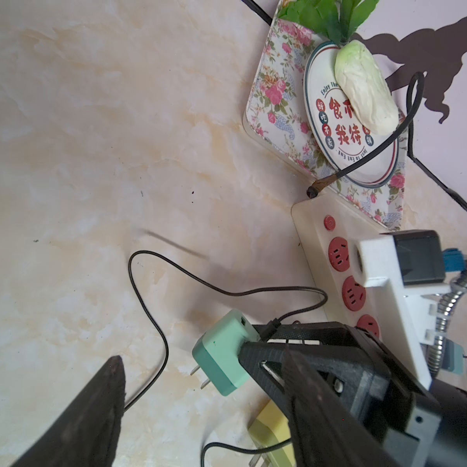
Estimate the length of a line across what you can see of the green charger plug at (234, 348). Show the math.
Physical size ≈ 4.8 cm
Edge pixels: (205, 374), (256, 330)
Size in the image = √((256 − 205)² + (374 − 330)²) = 67 px
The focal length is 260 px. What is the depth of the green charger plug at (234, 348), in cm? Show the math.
Distance = focal length × physical size ÷ size in the image = 260 × 4.8 ÷ 67 = 18.6 cm
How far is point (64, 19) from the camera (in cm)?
23.0
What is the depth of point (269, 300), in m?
0.281
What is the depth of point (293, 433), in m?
0.087
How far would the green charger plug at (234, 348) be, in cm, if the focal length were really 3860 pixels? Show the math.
Distance = focal length × physical size ÷ size in the image = 3860 × 4.8 ÷ 67 = 276.5 cm
